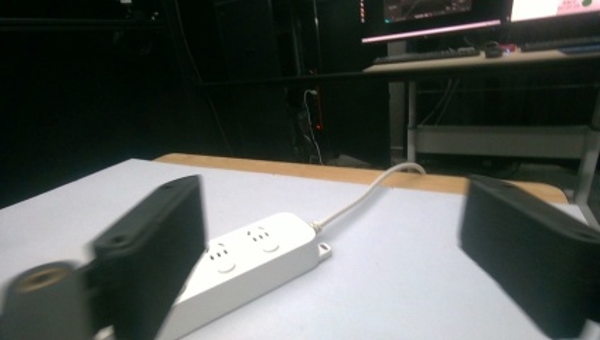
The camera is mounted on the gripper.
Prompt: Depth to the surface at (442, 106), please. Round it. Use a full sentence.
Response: The surface at (442, 106) appears at a camera distance of 6 ft.

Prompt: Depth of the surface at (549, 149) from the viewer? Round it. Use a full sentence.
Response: The surface at (549, 149) appears at a camera distance of 5 ft.

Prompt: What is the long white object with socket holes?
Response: It is a power strip.

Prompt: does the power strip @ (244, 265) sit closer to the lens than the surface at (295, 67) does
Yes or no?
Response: Yes

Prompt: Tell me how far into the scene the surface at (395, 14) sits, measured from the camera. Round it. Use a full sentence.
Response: The camera is separated from the surface at (395, 14) by 5 ft.

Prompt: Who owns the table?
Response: The photo can't show who owns the table.

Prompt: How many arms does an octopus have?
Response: Eight arms

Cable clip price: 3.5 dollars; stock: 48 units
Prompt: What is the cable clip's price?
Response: 3.5 dollars

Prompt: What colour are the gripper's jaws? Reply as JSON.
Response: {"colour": "black"}

